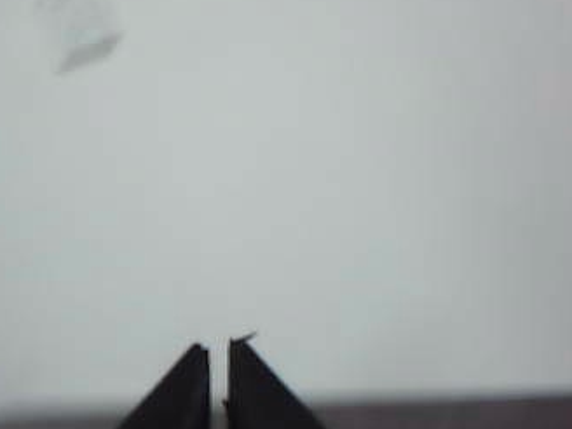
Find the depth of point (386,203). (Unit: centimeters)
about 79.5 centimeters
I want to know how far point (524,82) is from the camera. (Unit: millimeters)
about 713 millimeters
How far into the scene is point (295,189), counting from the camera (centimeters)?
about 81.6 centimeters
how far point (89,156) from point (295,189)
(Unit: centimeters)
about 23.4 centimeters
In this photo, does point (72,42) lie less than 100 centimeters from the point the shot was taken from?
yes
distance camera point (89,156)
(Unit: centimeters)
about 85.5 centimeters
